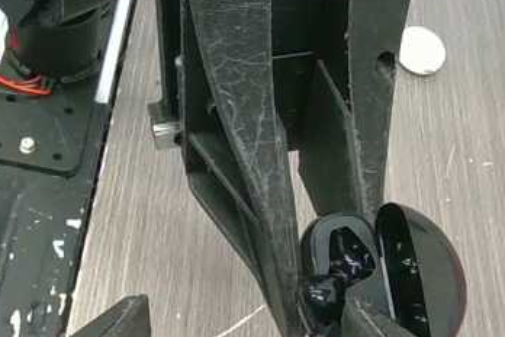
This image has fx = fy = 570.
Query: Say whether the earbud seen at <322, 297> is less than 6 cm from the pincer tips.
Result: yes
